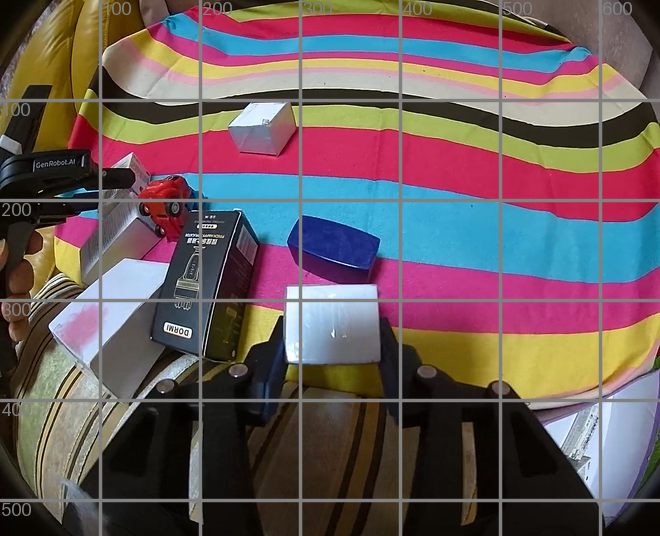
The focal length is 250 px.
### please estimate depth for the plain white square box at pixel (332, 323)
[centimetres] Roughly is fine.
about 10 cm

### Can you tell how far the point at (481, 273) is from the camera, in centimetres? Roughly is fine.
about 15 cm

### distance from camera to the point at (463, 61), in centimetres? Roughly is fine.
about 29 cm

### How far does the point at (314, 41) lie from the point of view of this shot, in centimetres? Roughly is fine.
about 35 cm

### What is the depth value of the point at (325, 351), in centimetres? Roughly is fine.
about 10 cm

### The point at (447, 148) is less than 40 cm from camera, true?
yes

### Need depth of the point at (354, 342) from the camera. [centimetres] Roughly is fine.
about 10 cm

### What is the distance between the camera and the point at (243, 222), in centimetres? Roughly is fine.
about 14 cm

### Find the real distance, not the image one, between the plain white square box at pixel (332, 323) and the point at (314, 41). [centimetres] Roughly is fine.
about 50 cm

